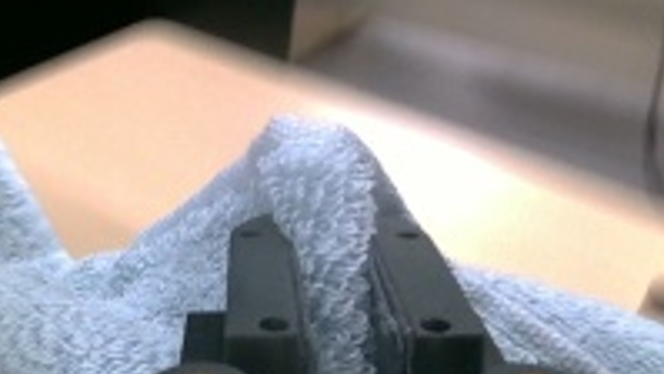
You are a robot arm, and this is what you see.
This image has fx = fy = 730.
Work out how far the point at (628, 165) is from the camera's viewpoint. As far as I can tell, the point at (628, 165) is 1574 mm from the camera.
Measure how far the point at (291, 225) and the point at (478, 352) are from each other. The direct distance between the point at (291, 225) and the point at (478, 352) works out to 43 mm.
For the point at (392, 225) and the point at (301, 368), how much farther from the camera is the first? Behind the point at (301, 368), at a greater camera distance, sits the point at (392, 225), by 33 mm.
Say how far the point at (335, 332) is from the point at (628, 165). Straight-line distance, the point at (335, 332) to the point at (628, 165): 1599 mm.
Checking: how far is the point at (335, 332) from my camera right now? Measured from the camera, the point at (335, 332) is 97 mm away.
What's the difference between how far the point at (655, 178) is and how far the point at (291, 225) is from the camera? Relative to the camera, the point at (655, 178) is deeper than the point at (291, 225) by 1445 mm.
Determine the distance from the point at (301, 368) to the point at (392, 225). In the real scene, the point at (301, 368) and the point at (392, 225) are separated by 38 mm, point to point.
